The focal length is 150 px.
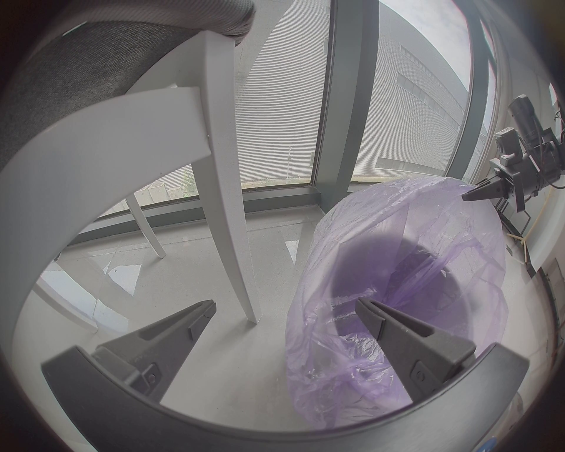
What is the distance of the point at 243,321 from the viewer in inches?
12.34

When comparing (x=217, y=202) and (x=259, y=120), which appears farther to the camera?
(x=259, y=120)

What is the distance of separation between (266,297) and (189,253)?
28.6 centimetres

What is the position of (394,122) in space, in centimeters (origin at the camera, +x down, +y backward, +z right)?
(-51.2, -54.8, 55.0)

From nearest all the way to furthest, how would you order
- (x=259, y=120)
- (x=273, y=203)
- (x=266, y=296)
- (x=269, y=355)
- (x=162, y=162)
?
(x=162, y=162) < (x=269, y=355) < (x=266, y=296) < (x=259, y=120) < (x=273, y=203)

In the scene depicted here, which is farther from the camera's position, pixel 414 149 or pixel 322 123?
pixel 414 149

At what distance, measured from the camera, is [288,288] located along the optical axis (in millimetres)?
384

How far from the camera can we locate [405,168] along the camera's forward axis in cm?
76.3

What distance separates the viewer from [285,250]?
0.481m

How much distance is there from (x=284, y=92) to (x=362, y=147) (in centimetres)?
43.0

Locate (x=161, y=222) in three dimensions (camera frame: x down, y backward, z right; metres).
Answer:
(-0.020, -0.504, -0.472)

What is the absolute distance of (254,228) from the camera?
54.4cm

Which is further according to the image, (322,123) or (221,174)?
(322,123)

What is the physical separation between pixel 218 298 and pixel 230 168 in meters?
0.359

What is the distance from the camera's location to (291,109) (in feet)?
1.473

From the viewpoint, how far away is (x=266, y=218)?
59.0cm

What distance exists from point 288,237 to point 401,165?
0.832m

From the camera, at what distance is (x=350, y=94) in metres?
0.331

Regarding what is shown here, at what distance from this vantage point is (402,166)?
0.747 m

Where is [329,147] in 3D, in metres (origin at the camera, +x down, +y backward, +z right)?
(-0.283, -0.492, 0.168)

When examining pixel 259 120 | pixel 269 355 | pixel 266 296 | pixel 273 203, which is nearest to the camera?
pixel 269 355

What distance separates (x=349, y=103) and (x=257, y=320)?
62.2 centimetres

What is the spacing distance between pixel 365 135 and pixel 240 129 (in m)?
0.537
